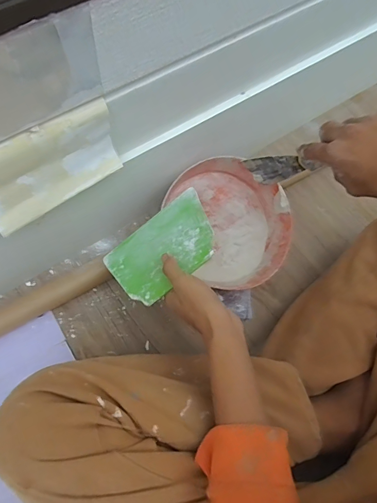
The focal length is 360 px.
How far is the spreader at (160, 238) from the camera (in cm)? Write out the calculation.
Endpoints: (121, 287), (207, 216)
Physical size ≈ 15.5 cm
Size in the image = √((207 - 121)² + (287 - 216)²) = 112 px
Depth = focal length × physical size / size in the image = 360 × 15.5 / 112 = 49.8 cm
